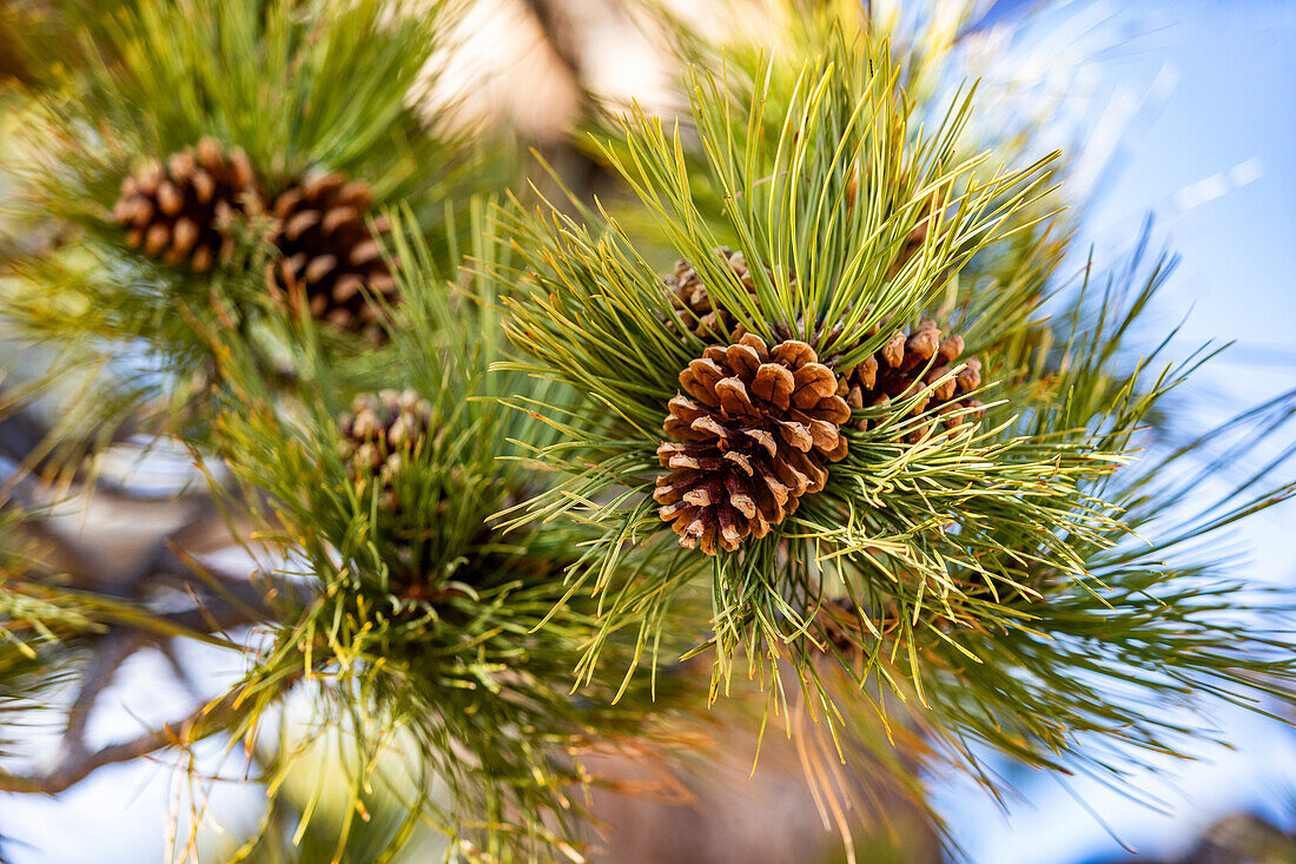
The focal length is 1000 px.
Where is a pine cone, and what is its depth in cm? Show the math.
Position in the image: (747, 440)
Endpoints: (679, 543), (808, 347)
Apparent size = sqrt((808 - 679)^2 + (543 - 347)^2) = 235 px
Real size ≈ 7.5 cm
Depth = focal length * real size / apparent size = 1000 * 7.5 / 235 = 31.9 cm
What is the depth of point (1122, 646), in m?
0.37
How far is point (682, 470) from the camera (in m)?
0.32
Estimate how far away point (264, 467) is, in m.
0.41
